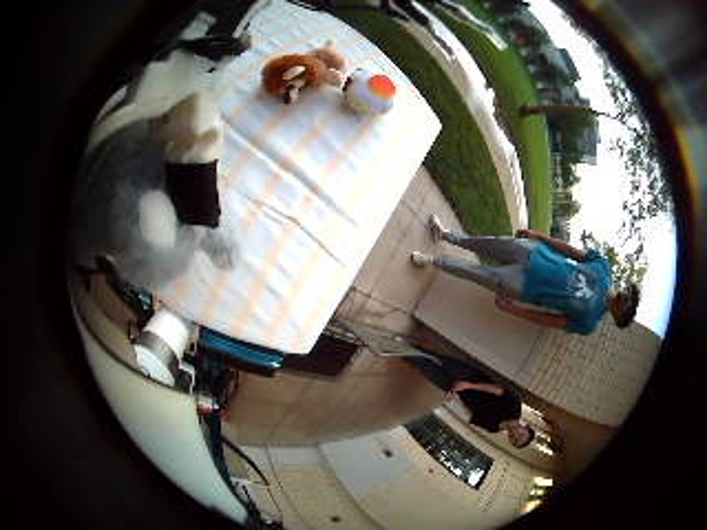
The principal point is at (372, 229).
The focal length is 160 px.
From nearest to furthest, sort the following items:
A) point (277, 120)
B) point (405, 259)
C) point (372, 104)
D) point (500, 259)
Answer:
point (277, 120) → point (372, 104) → point (500, 259) → point (405, 259)

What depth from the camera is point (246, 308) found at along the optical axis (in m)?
0.240

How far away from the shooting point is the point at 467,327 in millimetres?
1242

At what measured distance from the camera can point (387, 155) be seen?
0.331 meters

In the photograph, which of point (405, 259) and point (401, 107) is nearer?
point (401, 107)

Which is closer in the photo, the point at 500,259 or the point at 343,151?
the point at 343,151

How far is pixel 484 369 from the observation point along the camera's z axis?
100.6 cm

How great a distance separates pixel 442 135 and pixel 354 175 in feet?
5.370

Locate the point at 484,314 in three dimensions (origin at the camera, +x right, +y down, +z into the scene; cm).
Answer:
(102.6, 61.1, 119.0)

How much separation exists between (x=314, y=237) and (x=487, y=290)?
5.284ft

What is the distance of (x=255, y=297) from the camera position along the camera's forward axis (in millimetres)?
247

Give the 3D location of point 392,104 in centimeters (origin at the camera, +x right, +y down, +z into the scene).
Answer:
(4.7, -27.3, 25.9)

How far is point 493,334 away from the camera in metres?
1.040

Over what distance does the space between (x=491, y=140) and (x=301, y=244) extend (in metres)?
3.132

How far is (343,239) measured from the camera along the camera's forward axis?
316 millimetres

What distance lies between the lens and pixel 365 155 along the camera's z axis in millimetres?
305

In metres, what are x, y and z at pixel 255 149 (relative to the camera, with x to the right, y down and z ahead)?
(-0.177, -0.150, 0.204)

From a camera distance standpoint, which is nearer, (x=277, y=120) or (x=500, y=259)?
(x=277, y=120)

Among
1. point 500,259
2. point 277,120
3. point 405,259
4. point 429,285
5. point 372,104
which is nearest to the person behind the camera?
point 277,120

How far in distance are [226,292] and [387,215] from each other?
348 mm

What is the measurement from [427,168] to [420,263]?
0.900 meters

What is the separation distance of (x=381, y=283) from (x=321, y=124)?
1297 mm

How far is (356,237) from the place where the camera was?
1.084ft
